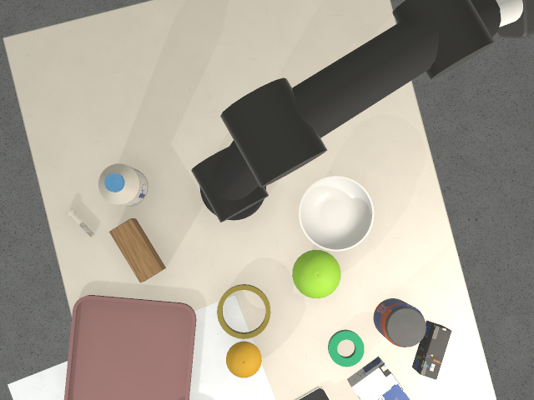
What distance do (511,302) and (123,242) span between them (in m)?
1.187

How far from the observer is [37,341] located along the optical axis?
2.084 m

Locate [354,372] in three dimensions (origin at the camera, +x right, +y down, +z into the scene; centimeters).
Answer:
(15.3, 30.2, 138.0)

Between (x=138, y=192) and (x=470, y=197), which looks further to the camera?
(x=470, y=197)

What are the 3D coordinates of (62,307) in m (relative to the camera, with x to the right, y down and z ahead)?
(-0.543, 0.286, 2.088)

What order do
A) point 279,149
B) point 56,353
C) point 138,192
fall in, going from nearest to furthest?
1. point 279,149
2. point 138,192
3. point 56,353

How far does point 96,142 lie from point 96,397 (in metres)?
0.446

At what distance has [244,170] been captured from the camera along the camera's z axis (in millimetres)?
985

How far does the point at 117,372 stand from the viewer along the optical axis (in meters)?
1.376

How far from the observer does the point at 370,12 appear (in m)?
1.404

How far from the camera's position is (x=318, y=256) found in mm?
1323

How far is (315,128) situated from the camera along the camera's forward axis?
888mm

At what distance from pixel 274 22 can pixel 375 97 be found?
53.8cm

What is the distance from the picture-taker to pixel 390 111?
4.584ft

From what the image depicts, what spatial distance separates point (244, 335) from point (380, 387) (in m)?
0.244

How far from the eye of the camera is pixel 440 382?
137.9cm

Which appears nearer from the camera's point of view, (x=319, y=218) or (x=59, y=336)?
(x=319, y=218)
